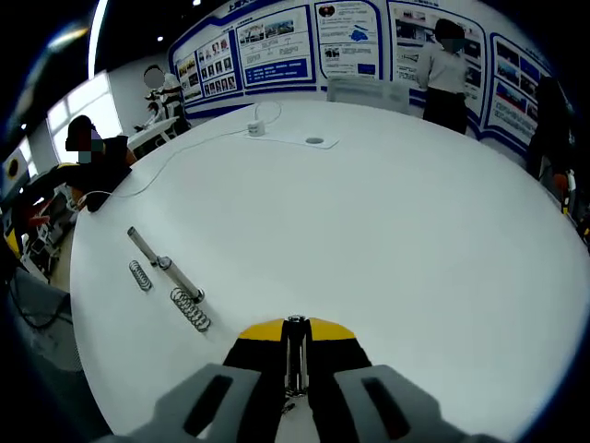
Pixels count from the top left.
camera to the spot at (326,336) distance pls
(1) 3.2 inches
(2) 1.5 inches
1
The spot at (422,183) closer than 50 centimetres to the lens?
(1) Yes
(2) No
1
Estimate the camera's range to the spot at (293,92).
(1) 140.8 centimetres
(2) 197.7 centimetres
2
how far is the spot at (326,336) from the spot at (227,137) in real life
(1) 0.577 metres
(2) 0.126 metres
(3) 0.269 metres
1
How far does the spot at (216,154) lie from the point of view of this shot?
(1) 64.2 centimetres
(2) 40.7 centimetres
2
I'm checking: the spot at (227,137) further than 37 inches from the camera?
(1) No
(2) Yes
1
